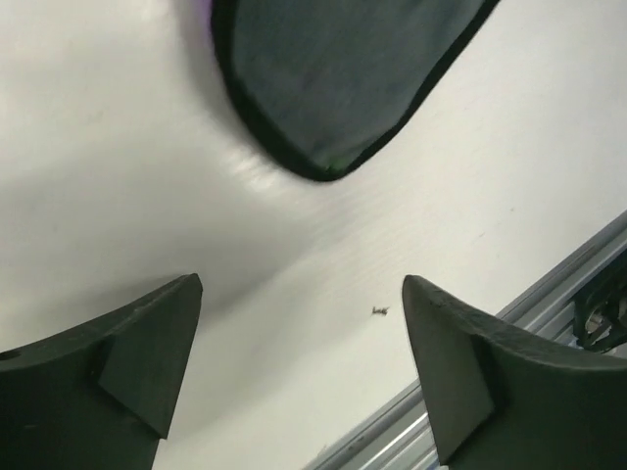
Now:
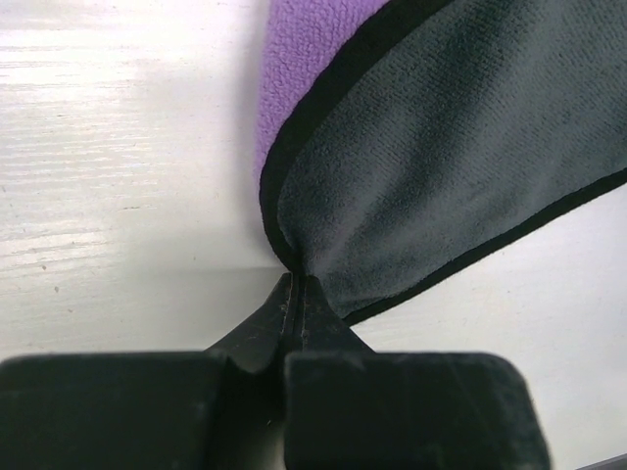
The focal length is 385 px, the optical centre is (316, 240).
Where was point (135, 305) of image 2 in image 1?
[145, 218]
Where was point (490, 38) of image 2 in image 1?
out of view
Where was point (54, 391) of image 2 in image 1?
on the gripper
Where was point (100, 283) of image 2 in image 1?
[103, 206]
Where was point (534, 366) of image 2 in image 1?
[507, 176]
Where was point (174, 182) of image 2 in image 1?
[136, 76]
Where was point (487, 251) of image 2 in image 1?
[440, 71]
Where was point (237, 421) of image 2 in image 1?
on the gripper
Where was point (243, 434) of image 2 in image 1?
on the gripper
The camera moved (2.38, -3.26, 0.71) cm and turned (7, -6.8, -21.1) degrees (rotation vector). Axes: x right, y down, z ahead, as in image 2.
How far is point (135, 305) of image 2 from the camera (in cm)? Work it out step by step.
Match in image 1: (145, 218)
Lens distortion: small
Without the rotation = (145, 218) rotated by (-7, 6.8, 21.1) degrees = (207, 215)
Parallax in y = 215 − 305 = -90 px
Pixels from centre = 215 − 240 = -25 px
Depth = (focal length × move down − pixels from centre × move ahead) / parallax = (385 × (-3.26) − (-25) × 0.71) / (-90) = (-1255.1 − (-17.75)) / (-90) = -1237.35 / (-90) = 13.7 cm
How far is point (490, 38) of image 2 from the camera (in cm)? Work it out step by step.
Match in image 1: out of view, so can't triangulate
Depth by eye ≈ 12.2 cm
